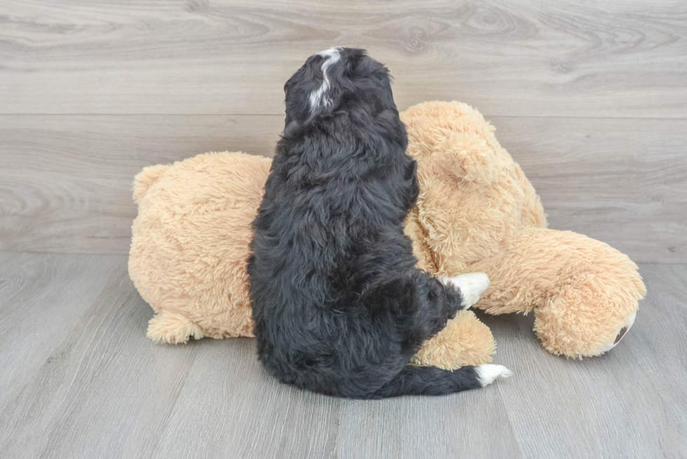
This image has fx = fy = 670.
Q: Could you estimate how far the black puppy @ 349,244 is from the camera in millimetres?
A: 664
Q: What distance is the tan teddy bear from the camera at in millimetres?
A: 741
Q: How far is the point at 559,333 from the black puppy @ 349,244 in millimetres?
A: 265
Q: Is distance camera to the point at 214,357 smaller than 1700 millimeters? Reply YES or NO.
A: YES
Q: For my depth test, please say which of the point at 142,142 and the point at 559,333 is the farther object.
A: point at 142,142
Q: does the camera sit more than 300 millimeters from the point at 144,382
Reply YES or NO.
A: YES
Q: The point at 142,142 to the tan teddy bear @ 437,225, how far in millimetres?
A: 432
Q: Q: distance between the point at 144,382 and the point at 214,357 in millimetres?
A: 81
